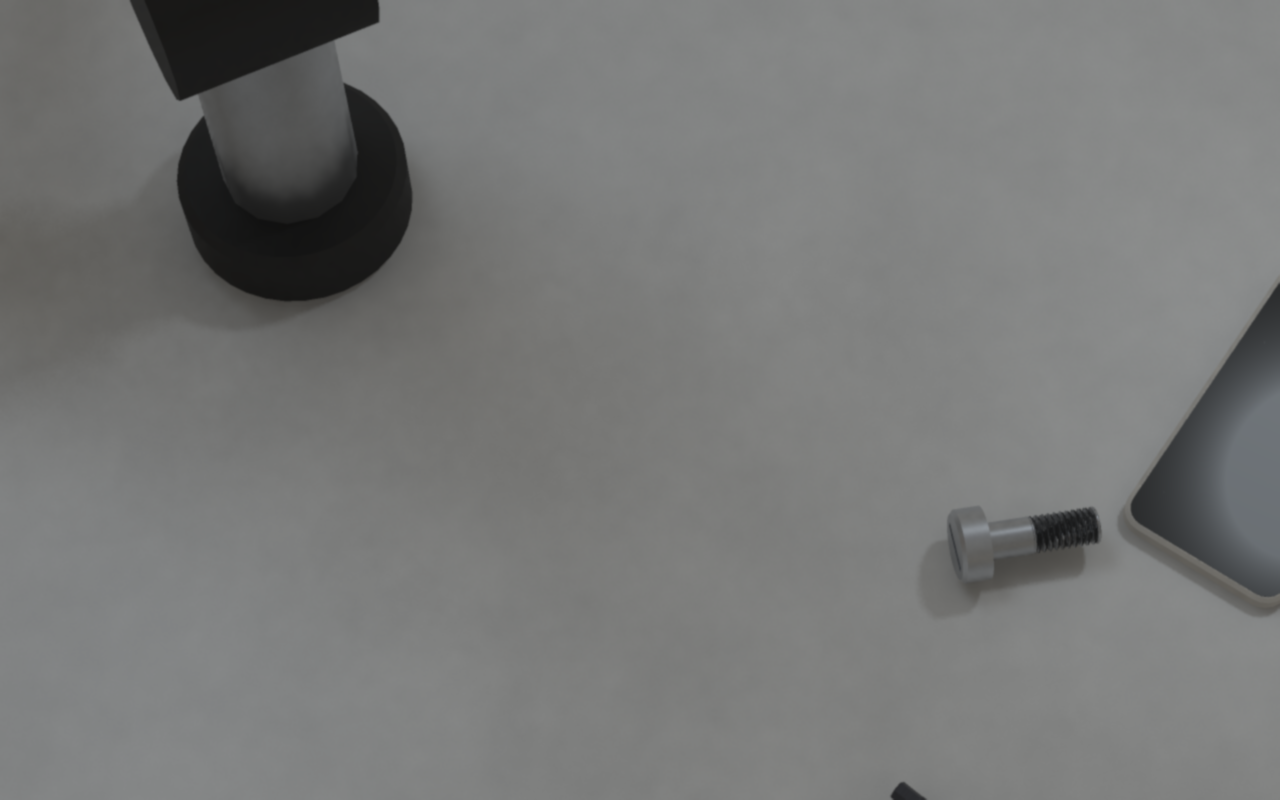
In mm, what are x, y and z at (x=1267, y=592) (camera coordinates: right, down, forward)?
(254, 78, 999)

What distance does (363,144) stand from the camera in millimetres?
1069

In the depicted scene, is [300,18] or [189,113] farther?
[189,113]

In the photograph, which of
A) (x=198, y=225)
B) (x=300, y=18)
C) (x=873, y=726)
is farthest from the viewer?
(x=198, y=225)

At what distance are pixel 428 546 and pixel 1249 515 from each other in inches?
13.30

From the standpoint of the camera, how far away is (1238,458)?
1.026m

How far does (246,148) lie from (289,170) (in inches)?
0.88

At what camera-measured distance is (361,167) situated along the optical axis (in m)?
1.064

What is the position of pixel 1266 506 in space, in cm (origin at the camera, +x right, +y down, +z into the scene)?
(25.8, 4.4, 101.6)

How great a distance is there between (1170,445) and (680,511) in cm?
20.6

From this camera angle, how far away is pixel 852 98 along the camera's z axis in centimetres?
111.9

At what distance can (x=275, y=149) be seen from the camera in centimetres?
100.1

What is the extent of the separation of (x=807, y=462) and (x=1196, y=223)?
209 millimetres

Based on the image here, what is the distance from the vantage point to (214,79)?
93.0cm

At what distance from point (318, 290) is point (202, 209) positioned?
0.197 ft

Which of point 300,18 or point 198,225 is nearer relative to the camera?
point 300,18

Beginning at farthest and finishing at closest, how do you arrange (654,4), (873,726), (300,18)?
(654,4)
(873,726)
(300,18)

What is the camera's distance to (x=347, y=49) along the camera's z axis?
1134 mm

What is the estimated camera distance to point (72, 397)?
3.458ft

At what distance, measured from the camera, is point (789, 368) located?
1057 mm

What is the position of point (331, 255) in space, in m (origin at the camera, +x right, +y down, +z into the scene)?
(-0.131, -0.061, 1.047)

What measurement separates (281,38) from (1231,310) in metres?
0.426

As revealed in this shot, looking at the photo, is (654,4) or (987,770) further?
(654,4)
